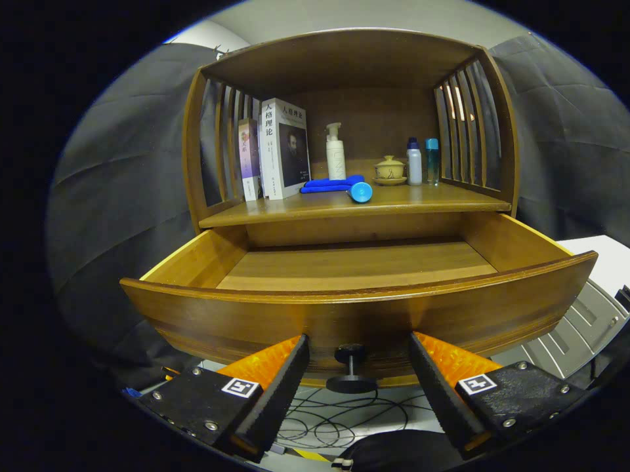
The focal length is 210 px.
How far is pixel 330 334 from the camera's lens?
13.1cm

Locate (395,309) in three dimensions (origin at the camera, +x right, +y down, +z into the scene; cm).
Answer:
(4.7, 5.1, 11.6)

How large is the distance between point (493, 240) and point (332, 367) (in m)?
0.327

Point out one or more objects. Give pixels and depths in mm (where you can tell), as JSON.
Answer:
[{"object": "white pump bottle", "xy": [335, 154], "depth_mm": 488}, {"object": "lidded tea bowl", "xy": [390, 170], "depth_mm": 460}, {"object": "wooden drawer", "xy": [355, 314], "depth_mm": 122}, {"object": "white cabinet", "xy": [592, 307]}, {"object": "countertop", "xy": [388, 199]}, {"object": "blue cloth", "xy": [328, 182], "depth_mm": 478}]

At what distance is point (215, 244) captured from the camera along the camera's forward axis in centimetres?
36.2

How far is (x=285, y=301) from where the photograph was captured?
0.421ft

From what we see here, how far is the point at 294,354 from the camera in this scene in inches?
4.22

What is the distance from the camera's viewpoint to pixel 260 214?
32.9cm

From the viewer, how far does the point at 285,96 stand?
53.6 centimetres

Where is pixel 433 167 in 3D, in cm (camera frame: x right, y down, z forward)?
(29.1, -20.6, 46.0)

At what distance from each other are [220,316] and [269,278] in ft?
0.695

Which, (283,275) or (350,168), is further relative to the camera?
(350,168)

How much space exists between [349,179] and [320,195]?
0.418ft

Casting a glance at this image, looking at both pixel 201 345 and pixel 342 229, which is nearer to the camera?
pixel 201 345

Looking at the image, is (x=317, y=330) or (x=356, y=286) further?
(x=356, y=286)

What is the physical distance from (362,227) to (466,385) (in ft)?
1.317

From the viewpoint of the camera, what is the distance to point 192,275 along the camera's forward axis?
29.4cm

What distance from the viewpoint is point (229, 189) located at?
17.69 inches
